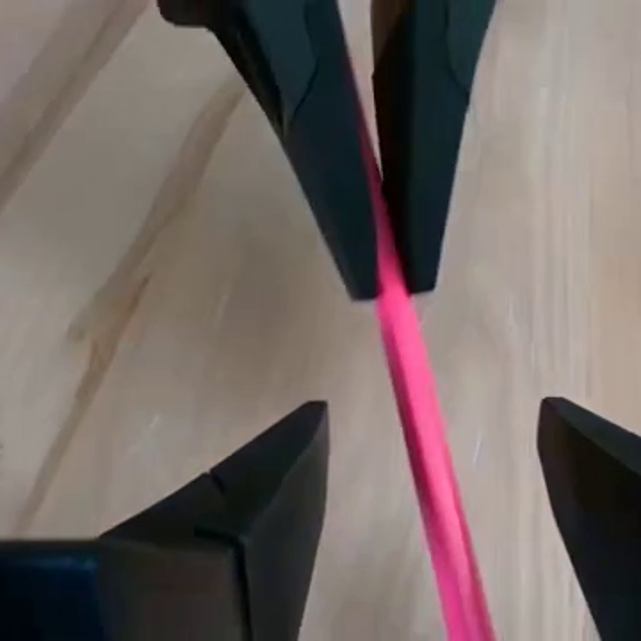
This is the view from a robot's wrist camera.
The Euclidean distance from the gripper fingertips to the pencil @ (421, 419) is 0.015 meters.
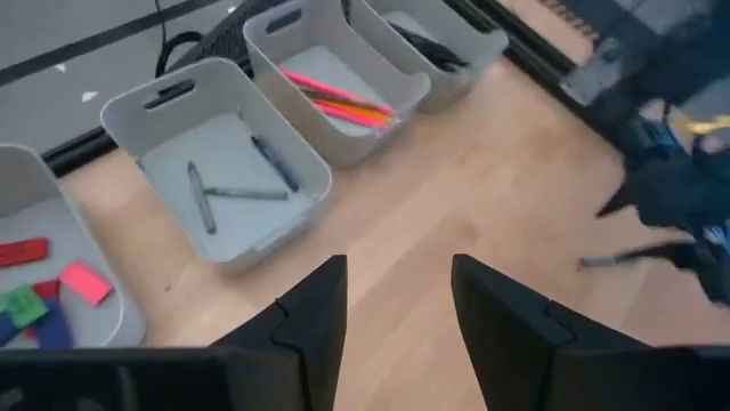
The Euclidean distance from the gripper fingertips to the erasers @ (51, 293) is 0.370 meters.
